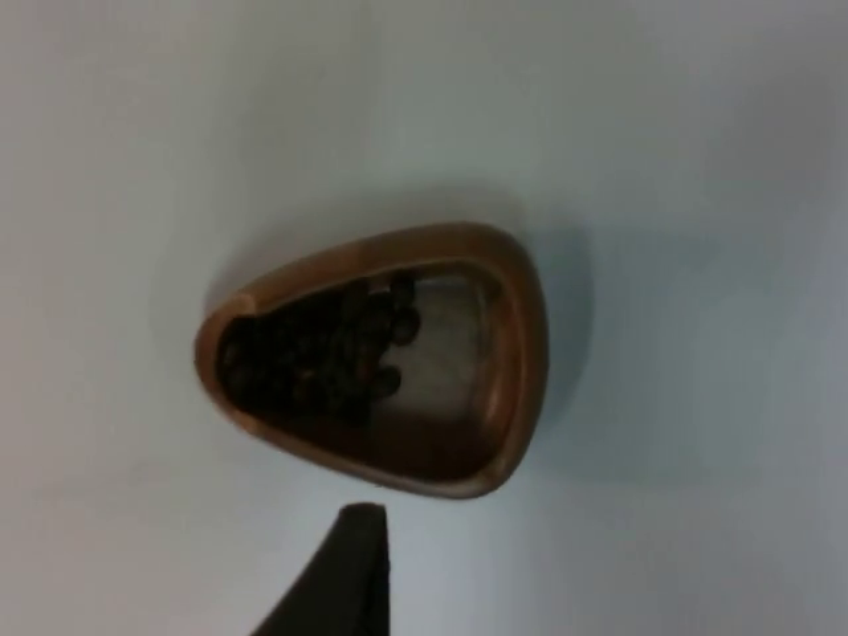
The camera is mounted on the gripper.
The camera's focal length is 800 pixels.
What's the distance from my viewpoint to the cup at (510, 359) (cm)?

Around 22.0 cm

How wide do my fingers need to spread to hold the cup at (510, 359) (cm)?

Around 6.8 cm

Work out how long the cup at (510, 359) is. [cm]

Around 9.6 cm

